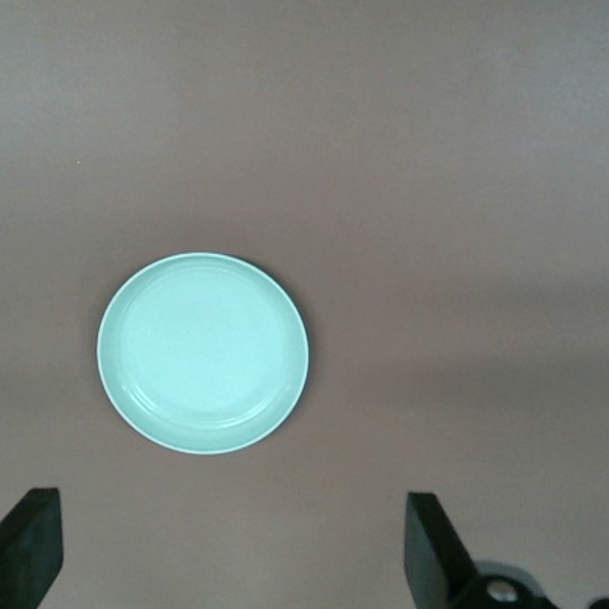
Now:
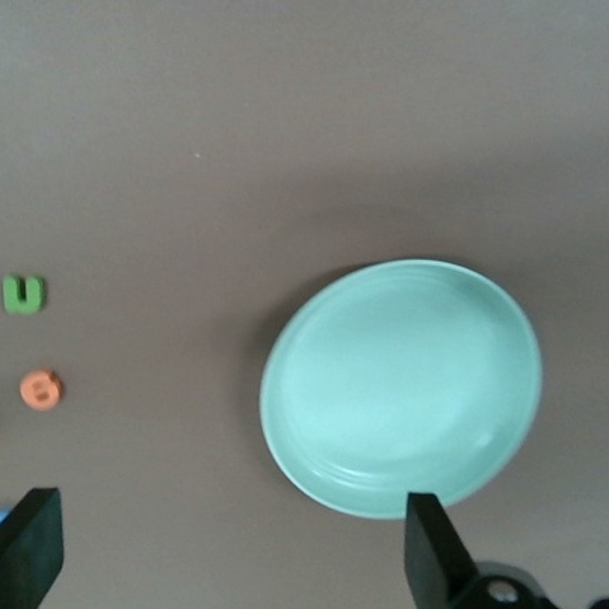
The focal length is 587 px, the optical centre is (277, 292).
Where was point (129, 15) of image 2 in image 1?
[42, 64]
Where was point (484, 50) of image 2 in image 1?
[281, 117]
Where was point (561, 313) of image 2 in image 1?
[336, 317]
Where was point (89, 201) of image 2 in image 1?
[2, 183]
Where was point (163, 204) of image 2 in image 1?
[51, 192]
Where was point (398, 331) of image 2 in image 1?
[208, 310]
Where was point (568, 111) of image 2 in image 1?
[342, 166]
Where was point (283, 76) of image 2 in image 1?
[140, 116]
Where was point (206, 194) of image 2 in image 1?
[81, 189]
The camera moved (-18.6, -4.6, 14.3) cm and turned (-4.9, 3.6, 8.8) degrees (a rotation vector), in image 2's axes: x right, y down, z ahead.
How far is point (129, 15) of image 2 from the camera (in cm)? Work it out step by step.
Match in image 1: (42, 64)
Lens distortion: small
Corrected for the turn = (42, 64) rotated by (4.9, -3.6, -8.8) degrees = (-50, 41)
Disparity in x = -50 - 129 = -179 px
Pixels from centre = -50 - 277 = -327 px
Depth = (focal length * move right - pixels from centre * move ahead) / disparity = (587 * (-18.6) - (-327) * 14.3) / (-179) = (-10918.2 - (-4676.1)) / (-179) = -6242.1 / (-179) = 34.9 cm
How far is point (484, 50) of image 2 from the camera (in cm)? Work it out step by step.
Match in image 1: (281, 117)
Lens distortion: small
Corrected for the turn = (281, 117) rotated by (4.9, -3.6, -8.8) degrees = (212, 65)
Disparity in x = 212 - 484 = -272 px
Pixels from centre = 212 - 277 = -65 px
Depth = (focal length * move right - pixels from centre * move ahead) / disparity = (587 * (-18.6) - (-65) * 14.3) / (-272) = (-10918.2 - (-929.5)) / (-272) = -9988.7 / (-272) = 36.7 cm
